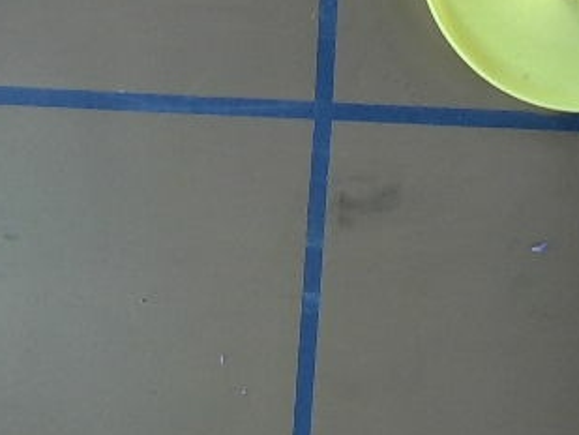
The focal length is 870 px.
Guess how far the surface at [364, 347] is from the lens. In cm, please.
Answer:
Its depth is about 49.6cm.
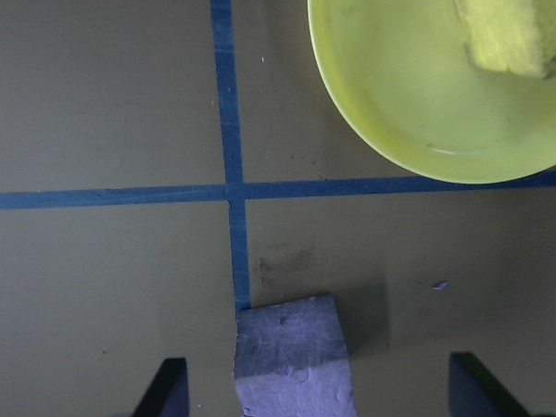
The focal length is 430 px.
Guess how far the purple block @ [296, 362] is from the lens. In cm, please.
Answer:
Its depth is about 22.4cm.
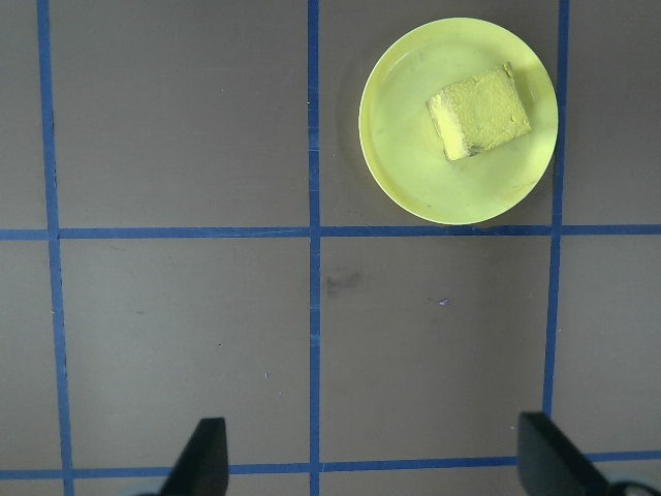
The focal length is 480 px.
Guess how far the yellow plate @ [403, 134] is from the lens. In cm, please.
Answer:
Its depth is about 44.7cm.
